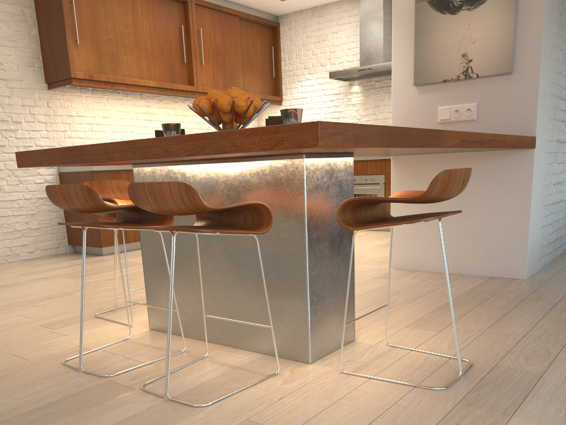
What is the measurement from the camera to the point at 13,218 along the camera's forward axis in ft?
17.7

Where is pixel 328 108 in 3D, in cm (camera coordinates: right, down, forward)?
(61, -136, 766)

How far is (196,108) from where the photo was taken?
8.07 feet

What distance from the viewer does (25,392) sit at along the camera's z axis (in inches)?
78.7

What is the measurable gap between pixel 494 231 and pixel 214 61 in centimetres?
444

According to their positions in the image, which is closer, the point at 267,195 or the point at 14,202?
the point at 267,195

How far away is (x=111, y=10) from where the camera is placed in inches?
231

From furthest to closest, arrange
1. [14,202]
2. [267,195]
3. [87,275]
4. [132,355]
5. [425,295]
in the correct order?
1. [14,202]
2. [87,275]
3. [425,295]
4. [132,355]
5. [267,195]

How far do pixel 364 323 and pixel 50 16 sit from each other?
4512 millimetres

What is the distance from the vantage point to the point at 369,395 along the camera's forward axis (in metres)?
1.85

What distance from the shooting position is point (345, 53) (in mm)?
7453

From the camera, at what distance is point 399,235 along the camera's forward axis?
4.19 meters

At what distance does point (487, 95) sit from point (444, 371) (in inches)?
90.0

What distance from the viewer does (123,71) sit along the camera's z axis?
19.6 feet

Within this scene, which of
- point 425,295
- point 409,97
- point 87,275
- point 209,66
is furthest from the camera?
point 209,66

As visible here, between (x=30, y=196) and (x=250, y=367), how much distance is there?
4.21 meters

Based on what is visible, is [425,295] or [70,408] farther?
[425,295]

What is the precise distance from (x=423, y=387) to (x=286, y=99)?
21.5 feet

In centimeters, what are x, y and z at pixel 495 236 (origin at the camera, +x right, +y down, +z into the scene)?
(145, 17, 376)

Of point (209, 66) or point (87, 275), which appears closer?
point (87, 275)

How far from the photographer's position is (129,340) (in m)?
2.62

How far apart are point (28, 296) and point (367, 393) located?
2.78 meters

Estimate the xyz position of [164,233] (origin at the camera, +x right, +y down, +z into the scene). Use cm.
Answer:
(-57, 10, 265)
